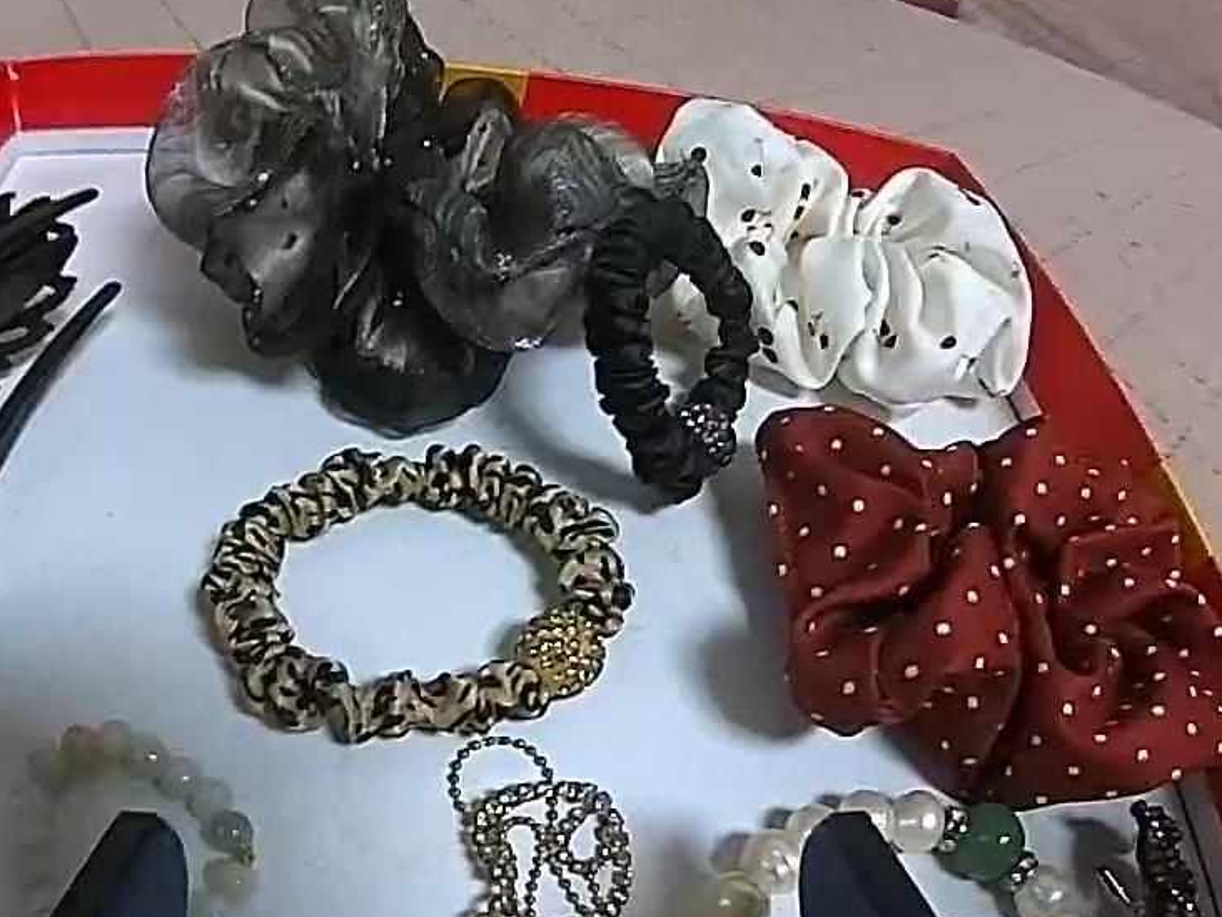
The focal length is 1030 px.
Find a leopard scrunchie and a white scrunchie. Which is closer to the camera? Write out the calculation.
Leopard scrunchie: at (296, 689), depth: about 14.6 cm
White scrunchie: at (898, 296), depth: about 19.8 cm
Comparison: 14.6 < 19.8
Closer to the camera: leopard scrunchie
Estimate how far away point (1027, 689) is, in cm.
13.8
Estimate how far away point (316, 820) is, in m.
0.139
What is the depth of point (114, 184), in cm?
23.3
